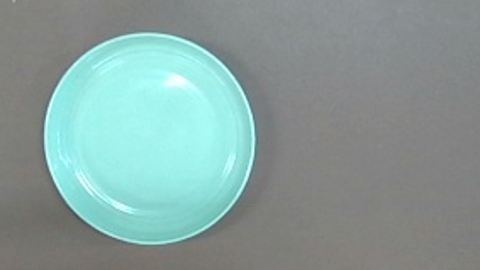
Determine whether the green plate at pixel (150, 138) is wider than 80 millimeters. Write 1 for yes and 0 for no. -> 1
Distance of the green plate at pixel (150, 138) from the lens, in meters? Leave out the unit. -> 0.636
